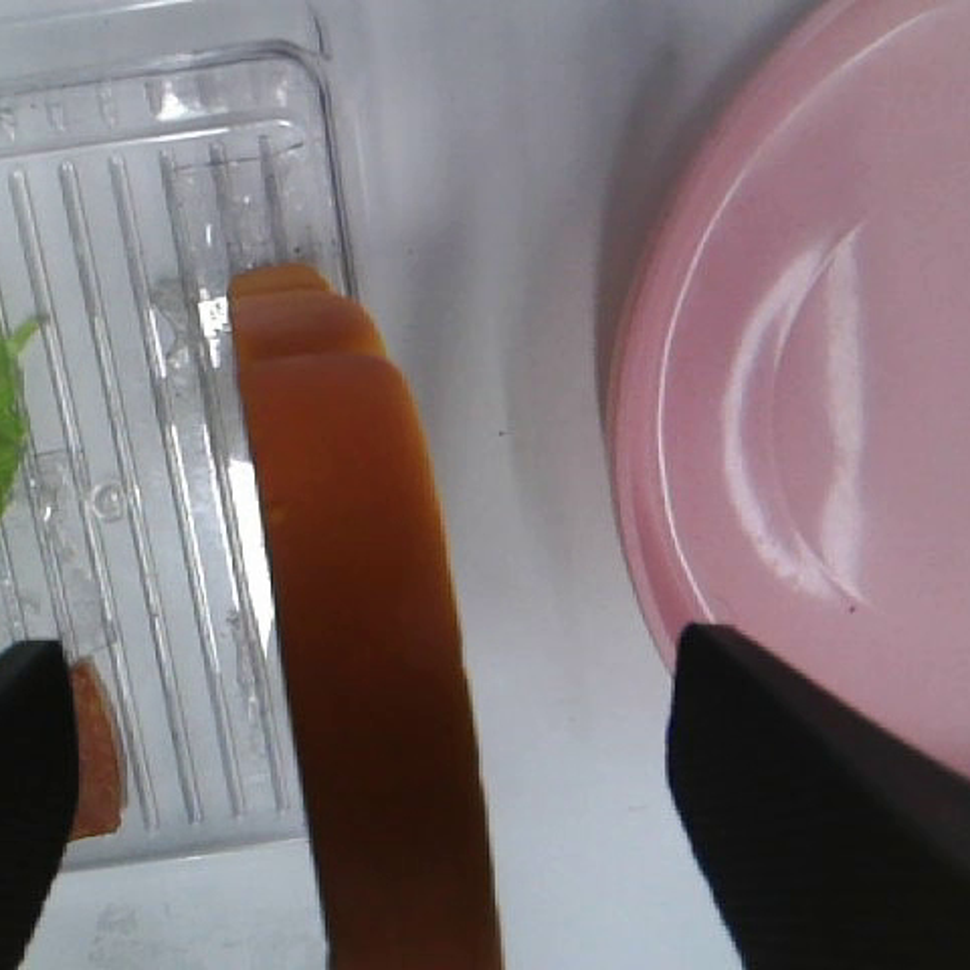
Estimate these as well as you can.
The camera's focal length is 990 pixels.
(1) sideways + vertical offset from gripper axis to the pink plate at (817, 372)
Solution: Right by 103 millimetres, then up by 7 millimetres
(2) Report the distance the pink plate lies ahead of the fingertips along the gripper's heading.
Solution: Approx. 113 millimetres
